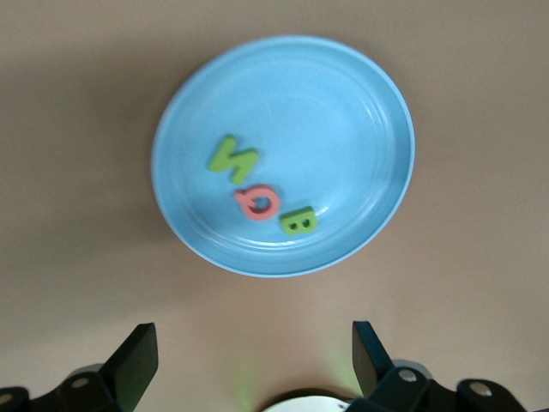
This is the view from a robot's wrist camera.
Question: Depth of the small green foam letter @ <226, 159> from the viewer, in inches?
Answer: 9.9

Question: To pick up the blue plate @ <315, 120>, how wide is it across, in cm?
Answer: 19.4

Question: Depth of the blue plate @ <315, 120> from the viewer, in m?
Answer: 0.253

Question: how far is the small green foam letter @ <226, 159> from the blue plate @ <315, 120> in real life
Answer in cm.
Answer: 7.4

